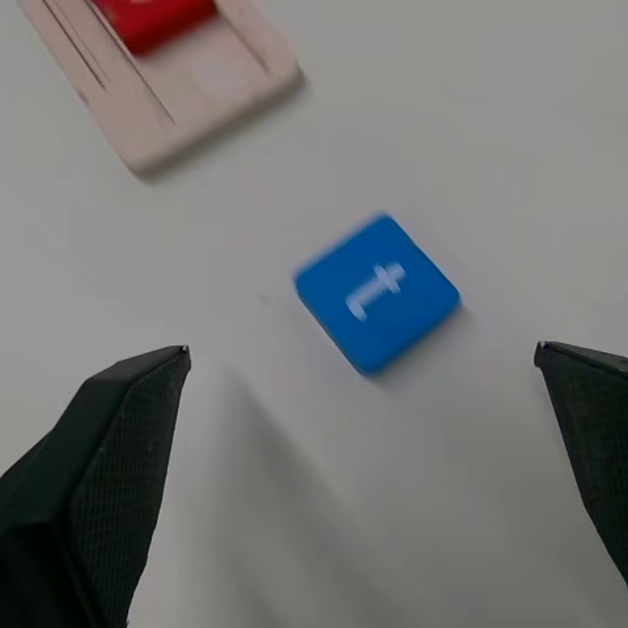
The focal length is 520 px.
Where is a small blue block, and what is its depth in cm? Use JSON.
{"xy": [376, 293], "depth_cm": 12.9}
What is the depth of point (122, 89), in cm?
17.2
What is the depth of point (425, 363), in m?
0.131
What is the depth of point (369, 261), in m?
0.132
